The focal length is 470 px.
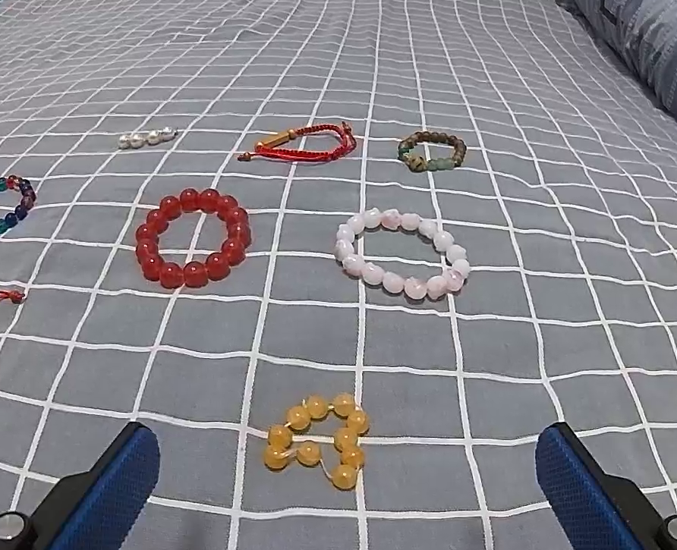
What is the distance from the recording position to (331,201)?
0.980 ft

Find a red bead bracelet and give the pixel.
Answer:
[194, 249]

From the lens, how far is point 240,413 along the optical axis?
0.19 m

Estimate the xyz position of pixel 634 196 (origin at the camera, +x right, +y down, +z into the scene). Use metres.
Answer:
(0.256, -0.072, 0.345)

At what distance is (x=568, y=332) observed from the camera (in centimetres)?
23.6

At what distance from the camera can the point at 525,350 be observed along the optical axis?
0.743 ft

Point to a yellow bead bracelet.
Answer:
(321, 438)

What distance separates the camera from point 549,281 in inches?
10.38

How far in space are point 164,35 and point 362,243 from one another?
0.55 metres

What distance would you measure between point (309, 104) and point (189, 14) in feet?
1.53

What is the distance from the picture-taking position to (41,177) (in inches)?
12.33

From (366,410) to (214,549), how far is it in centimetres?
8.9

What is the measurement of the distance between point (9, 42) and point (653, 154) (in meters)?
1.05

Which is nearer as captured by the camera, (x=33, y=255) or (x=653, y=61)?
(x=33, y=255)

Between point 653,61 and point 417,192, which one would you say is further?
point 653,61

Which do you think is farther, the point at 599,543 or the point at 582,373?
the point at 582,373

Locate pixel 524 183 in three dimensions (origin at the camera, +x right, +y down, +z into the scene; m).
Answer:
(0.145, -0.073, 0.341)

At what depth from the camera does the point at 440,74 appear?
0.53 m

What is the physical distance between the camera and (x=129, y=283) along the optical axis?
24.1 centimetres
